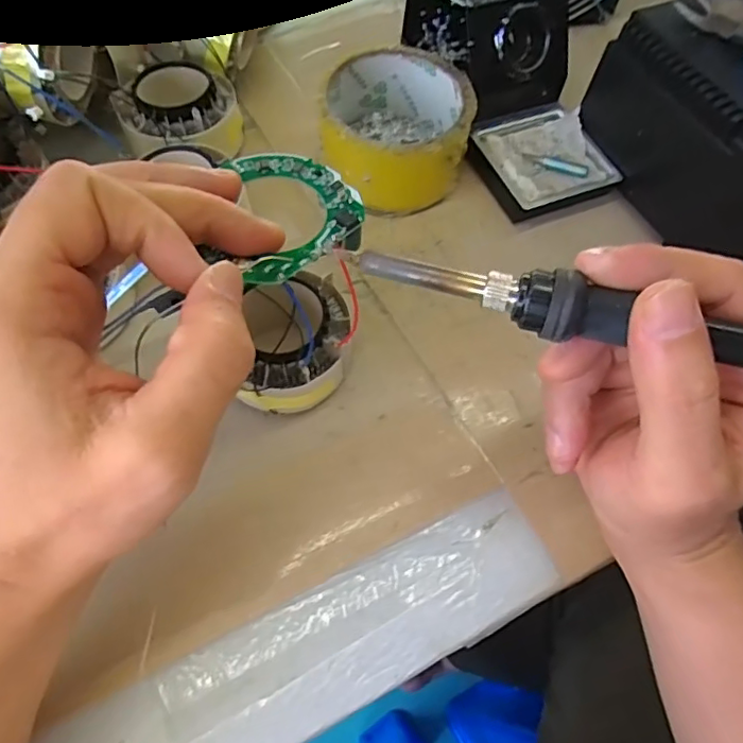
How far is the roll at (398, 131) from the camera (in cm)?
34.9
